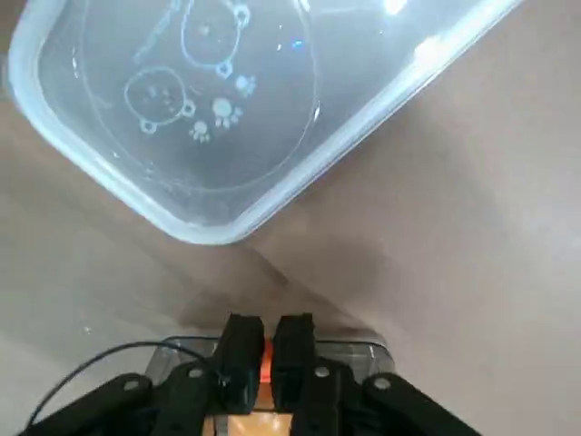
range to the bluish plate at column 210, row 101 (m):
0.136
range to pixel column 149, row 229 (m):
0.167
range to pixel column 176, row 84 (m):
0.134
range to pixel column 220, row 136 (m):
0.143
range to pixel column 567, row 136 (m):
0.136
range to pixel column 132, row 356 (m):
0.213
